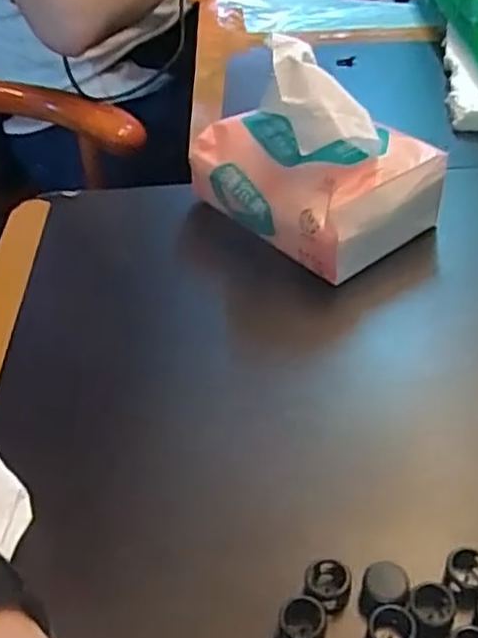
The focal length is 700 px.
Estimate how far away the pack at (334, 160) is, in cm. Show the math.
Edges: (223, 117), (400, 248)
Real size ≈ 13.4 cm
Size in pixels = √((400 - 223)² + (248 - 117)²) = 220 px
Depth = focal length · real size / size in pixels = 700 · 13.4 / 220 = 42.6 cm
